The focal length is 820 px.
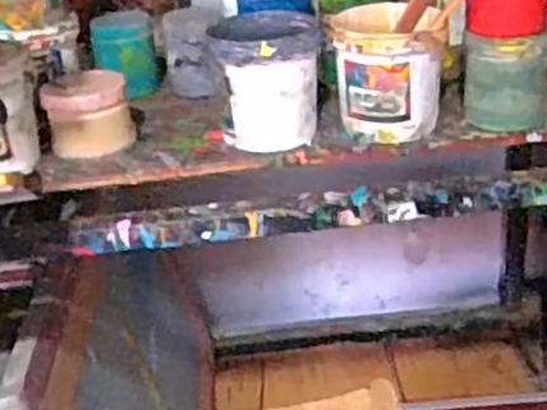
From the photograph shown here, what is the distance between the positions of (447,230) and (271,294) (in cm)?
37.0

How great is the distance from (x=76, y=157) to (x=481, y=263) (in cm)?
98.1

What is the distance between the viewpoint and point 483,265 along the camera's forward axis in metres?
1.630

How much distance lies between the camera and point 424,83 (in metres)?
0.853

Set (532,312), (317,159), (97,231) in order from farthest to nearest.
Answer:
(532,312) → (317,159) → (97,231)

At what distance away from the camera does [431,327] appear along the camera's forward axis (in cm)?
164.5

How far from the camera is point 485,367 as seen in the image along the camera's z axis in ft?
4.933

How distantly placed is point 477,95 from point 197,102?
13.57 inches

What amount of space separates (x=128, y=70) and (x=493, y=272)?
2.920ft

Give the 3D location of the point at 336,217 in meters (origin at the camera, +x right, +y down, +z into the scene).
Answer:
(0.061, 0.012, 0.810)

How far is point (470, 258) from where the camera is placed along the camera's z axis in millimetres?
1637

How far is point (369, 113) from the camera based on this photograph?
2.840 feet

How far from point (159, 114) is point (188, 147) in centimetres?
11.1

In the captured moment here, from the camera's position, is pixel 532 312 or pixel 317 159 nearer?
pixel 317 159

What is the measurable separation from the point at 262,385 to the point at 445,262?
453 mm

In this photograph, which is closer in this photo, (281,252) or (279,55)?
(279,55)

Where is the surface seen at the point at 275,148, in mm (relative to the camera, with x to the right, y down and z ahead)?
(2, -61, 886)

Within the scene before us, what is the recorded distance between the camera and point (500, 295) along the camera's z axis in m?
1.609

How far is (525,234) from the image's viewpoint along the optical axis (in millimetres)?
1575

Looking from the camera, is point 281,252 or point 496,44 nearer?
point 496,44

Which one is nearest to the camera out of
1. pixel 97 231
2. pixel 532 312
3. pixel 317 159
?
pixel 97 231

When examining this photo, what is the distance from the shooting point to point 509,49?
84.4 centimetres

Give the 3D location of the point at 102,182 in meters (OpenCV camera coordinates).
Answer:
(-0.180, -0.024, 0.862)
